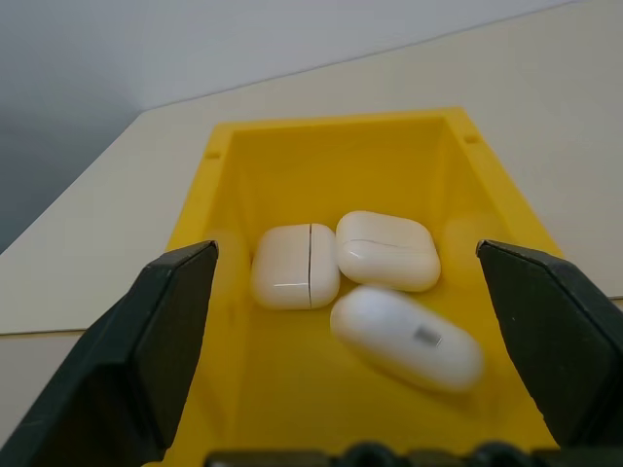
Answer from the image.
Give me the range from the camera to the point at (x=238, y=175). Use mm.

187

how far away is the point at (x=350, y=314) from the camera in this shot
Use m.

0.159

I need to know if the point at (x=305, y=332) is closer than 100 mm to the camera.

no

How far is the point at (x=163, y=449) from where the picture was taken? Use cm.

6.8

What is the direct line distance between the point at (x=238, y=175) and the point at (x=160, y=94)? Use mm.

410

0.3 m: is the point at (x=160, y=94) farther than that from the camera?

yes

